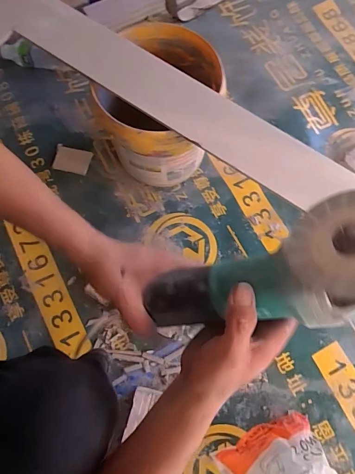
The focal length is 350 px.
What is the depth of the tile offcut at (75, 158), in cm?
83.3
